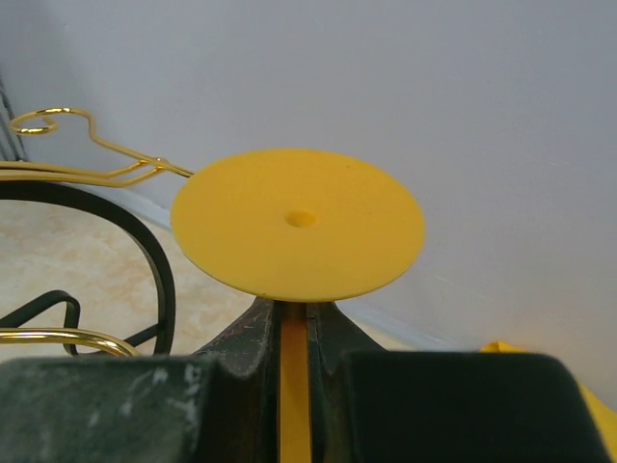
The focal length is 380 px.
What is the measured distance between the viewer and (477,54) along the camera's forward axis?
0.29 m

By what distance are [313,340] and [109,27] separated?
1.816 ft

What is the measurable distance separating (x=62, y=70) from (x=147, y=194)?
0.745ft

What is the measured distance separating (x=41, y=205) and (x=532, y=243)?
695 mm

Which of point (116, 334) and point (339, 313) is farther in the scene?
point (116, 334)

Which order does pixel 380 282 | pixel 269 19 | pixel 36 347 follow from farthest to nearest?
pixel 36 347, pixel 269 19, pixel 380 282

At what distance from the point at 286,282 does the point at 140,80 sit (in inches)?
20.27

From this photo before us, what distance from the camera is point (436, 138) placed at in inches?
13.28

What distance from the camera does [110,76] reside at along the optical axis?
0.53 m

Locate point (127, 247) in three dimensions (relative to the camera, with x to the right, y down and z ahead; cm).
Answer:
(-26.0, 1.8, 54.1)

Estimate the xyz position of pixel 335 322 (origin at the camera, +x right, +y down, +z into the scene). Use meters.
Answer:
(0.007, 0.023, 0.098)

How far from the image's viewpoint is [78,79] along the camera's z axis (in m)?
0.57

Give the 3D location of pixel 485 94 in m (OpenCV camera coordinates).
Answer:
(0.141, -0.112, 0.299)

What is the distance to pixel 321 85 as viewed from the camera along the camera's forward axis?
14.56 inches

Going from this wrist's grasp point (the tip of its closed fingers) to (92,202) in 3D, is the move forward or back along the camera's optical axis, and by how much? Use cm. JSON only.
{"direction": "forward", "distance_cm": 4.6}

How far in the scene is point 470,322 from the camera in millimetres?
411

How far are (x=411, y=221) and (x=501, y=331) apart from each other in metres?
0.35

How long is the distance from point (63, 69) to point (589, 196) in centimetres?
70.4

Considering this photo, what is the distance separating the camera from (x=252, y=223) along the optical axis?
4.15 inches

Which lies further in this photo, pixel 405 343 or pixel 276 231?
pixel 405 343

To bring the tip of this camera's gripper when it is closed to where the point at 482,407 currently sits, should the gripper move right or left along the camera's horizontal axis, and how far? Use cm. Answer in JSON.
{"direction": "right", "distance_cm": 1.8}

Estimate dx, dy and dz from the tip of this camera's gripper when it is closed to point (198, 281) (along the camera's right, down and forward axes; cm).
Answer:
(-14.2, 4.1, 34.8)

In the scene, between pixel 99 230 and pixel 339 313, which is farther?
pixel 99 230

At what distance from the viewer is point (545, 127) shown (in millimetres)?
289

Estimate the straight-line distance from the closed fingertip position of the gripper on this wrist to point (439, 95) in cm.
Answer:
24.6

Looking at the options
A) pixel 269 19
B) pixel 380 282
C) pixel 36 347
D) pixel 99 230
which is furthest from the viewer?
pixel 99 230

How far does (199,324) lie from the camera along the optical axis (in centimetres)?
44.1
